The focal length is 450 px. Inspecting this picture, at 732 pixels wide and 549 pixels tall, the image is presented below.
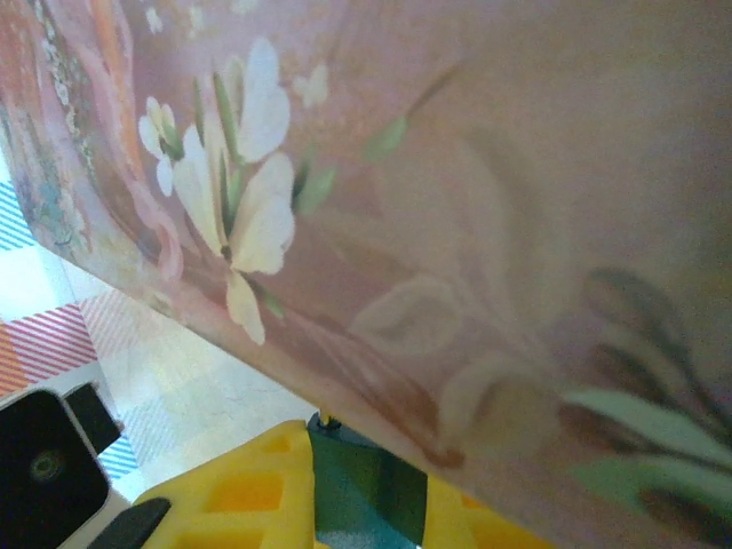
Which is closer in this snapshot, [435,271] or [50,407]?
[435,271]

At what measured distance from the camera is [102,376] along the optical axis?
0.633 m

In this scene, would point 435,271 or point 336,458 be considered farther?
point 336,458

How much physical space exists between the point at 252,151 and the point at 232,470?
0.049 meters

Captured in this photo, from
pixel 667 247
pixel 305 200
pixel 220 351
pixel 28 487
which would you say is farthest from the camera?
pixel 220 351

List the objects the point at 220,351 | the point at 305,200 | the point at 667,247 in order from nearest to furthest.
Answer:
the point at 667,247 → the point at 305,200 → the point at 220,351

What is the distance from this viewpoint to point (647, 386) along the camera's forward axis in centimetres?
4.1

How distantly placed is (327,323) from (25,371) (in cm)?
67.9

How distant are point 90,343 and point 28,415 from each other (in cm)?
58.2

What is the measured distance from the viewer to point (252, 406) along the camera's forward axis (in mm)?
274

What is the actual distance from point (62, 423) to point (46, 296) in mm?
573

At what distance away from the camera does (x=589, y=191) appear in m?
0.041

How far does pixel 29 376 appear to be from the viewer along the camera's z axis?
22.79 inches

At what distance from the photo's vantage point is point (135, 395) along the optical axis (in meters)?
0.488

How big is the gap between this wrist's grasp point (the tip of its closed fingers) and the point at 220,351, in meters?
0.211

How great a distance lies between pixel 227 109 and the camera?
66 mm

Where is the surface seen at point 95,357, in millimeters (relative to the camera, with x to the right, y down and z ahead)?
(-375, 115, 631)

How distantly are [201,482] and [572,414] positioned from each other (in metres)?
0.053

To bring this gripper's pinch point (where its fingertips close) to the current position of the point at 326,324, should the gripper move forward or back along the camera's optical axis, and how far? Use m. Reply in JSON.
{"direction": "back", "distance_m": 0.028}

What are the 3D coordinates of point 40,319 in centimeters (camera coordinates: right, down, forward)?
(-42.6, 5.8, 59.2)

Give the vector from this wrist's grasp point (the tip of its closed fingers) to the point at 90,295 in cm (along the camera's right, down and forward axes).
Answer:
(-30.1, -1.3, 40.2)

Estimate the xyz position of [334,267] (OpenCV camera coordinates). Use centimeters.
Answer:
(-0.4, -0.1, 6.1)

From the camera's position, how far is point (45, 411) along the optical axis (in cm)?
12.9

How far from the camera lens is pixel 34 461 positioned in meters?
0.123

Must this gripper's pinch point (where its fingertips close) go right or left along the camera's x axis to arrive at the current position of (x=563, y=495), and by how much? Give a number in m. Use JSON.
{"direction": "right", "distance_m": 0.020}

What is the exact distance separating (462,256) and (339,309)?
20 mm

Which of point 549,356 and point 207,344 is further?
point 207,344
